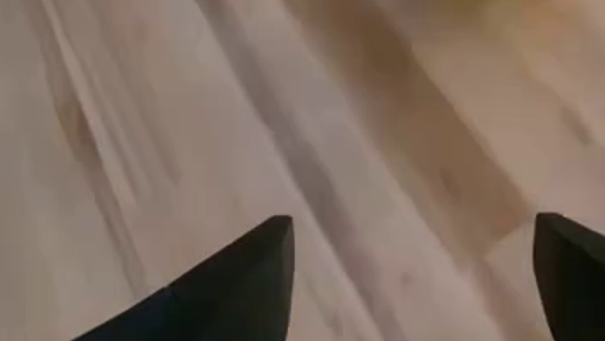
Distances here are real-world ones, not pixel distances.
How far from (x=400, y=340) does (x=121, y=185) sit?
6.68 inches

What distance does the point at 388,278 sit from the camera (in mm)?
253

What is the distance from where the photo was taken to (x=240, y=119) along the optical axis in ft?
1.004

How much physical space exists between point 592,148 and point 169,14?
252 millimetres

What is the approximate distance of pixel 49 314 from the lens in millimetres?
300

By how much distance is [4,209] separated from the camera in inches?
13.05

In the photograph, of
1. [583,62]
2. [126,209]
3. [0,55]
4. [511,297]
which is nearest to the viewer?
[511,297]

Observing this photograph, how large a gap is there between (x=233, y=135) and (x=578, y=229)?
0.229 m

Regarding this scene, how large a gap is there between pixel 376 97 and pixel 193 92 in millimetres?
105

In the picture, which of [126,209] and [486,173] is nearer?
[486,173]

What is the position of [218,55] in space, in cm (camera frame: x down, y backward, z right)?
(-6.6, -32.5, -4.7)

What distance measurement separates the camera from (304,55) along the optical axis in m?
0.308

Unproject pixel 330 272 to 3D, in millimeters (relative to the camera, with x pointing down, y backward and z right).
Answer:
(48, -263, 14)

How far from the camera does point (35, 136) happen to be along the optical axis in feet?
1.127

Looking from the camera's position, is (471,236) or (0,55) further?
(0,55)

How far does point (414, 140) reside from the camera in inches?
10.69

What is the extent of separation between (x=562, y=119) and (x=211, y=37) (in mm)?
201

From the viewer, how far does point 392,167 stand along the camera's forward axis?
27.1 centimetres

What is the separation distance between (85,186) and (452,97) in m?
0.204

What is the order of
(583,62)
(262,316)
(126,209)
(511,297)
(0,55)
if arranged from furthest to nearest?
1. (0,55)
2. (126,209)
3. (583,62)
4. (511,297)
5. (262,316)

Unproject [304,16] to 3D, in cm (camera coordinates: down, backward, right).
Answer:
(-8.8, -31.7, 0.2)

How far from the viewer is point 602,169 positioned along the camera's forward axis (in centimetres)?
23.9

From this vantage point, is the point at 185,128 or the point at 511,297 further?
the point at 185,128
